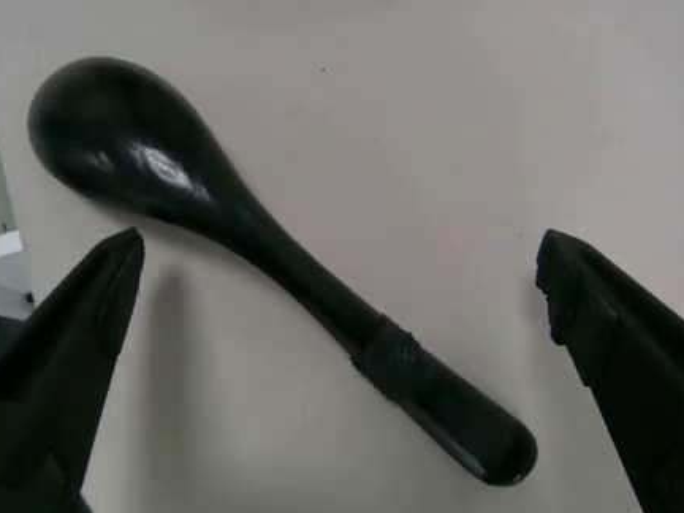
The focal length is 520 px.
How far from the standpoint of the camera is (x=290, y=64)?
0.151 metres

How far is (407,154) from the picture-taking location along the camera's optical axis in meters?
0.151

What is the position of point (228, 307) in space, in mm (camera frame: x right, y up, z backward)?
(-30, -14, -134)

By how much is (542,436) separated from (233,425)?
3.22 inches

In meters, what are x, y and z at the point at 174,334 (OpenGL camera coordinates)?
(-0.044, -0.020, -0.130)

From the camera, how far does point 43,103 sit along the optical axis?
0.123 m

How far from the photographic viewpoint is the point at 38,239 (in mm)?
130

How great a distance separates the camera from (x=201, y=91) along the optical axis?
145 mm

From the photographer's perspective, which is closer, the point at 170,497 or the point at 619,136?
the point at 170,497

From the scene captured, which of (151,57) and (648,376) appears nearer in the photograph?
(648,376)

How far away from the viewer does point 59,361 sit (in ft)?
0.254

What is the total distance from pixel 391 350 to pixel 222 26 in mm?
106

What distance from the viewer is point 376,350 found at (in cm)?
12.2

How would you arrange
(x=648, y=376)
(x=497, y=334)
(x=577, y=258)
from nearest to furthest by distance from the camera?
1. (x=648, y=376)
2. (x=577, y=258)
3. (x=497, y=334)

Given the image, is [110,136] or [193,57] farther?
[193,57]

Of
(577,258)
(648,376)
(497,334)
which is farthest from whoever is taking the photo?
(497,334)

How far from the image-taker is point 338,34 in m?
0.156

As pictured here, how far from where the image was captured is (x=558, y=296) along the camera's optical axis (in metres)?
0.117

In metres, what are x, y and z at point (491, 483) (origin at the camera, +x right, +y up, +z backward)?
(0.037, -0.057, -0.131)

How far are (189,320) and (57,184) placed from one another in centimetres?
5.2

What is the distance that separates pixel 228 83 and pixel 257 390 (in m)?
0.087

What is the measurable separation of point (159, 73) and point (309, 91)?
0.143 ft

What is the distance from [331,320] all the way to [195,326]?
0.037 meters
